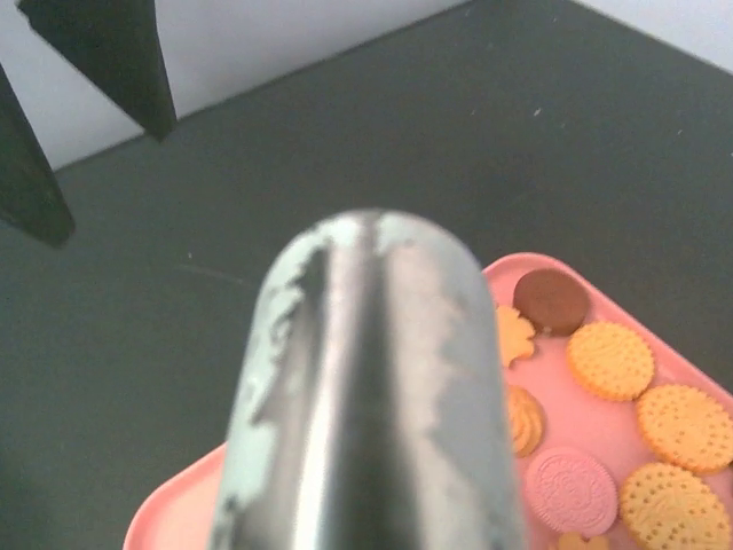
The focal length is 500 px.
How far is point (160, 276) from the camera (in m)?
0.35
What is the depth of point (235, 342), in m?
0.32
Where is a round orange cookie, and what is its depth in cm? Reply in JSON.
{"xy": [671, 509], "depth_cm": 23.6}
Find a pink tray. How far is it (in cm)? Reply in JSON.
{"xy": [590, 424], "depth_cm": 27.2}
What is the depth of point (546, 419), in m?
0.28
